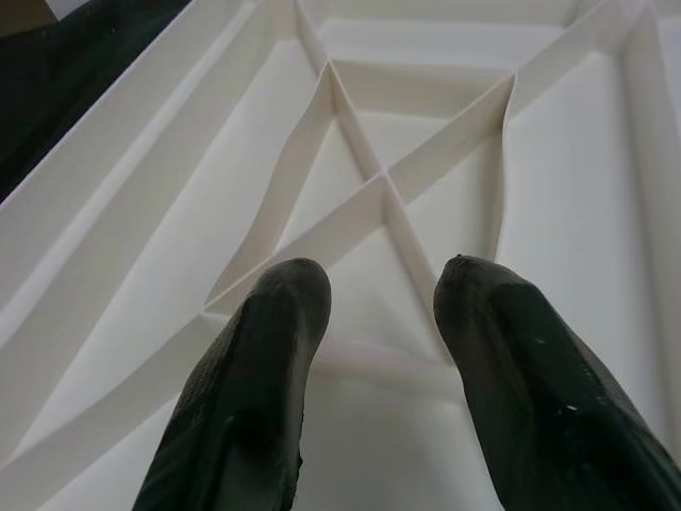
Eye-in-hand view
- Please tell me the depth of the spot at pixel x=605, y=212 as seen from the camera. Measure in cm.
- The camera is 15.1 cm from the spot at pixel x=605, y=212.
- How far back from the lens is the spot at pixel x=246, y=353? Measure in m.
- It's roughly 0.065 m from the lens.
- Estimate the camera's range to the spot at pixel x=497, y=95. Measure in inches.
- Its depth is about 6.5 in.
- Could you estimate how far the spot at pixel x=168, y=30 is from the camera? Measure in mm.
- Looks like 196 mm.
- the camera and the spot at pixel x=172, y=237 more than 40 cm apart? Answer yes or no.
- No.
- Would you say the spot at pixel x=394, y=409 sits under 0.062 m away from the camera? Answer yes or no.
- No.
